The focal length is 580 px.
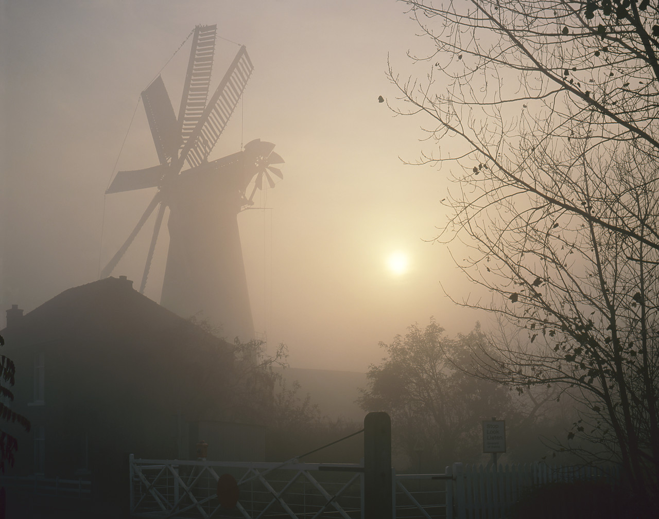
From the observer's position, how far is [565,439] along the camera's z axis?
1442 inches

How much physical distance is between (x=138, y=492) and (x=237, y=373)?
14.2 m

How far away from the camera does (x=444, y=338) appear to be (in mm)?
36719

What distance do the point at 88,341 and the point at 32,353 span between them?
395cm

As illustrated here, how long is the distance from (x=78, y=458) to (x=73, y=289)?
8339 mm

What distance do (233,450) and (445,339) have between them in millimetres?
16142

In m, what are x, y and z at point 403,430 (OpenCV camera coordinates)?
(4.54, 10.46, 35.16)

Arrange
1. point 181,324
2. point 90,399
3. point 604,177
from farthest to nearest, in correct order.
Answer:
point 181,324 > point 90,399 > point 604,177

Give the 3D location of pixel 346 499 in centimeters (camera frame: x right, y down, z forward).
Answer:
(55, 769, 1847)

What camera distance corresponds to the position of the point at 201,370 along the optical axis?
27.9m

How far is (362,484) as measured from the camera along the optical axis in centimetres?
976

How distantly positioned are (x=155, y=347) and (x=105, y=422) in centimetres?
440

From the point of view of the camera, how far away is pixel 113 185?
4972 centimetres

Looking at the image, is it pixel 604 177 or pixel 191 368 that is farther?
pixel 191 368

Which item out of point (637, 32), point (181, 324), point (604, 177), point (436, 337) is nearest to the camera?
point (637, 32)

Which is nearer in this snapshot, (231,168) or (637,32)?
(637,32)

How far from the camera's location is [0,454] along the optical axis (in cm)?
2050

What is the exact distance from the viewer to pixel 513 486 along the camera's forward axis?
13859 millimetres

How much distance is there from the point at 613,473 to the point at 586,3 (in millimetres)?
13939

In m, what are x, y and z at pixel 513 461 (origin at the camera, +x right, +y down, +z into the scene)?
(12.08, 13.24, 37.81)

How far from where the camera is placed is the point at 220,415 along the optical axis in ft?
93.0

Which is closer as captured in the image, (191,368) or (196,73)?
(191,368)

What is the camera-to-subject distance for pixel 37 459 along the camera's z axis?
83.7 feet
